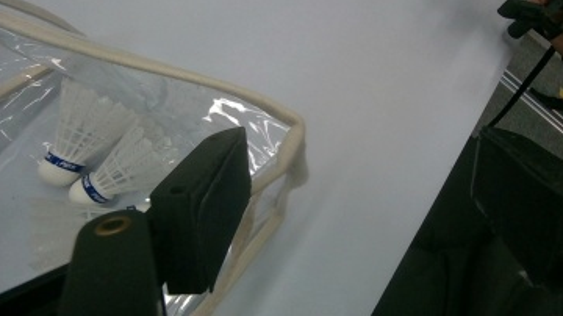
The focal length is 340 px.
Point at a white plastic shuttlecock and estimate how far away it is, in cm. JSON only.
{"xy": [138, 163], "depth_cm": 25.2}
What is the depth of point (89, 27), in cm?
32.2
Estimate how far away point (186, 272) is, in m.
0.067
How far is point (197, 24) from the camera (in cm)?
35.9
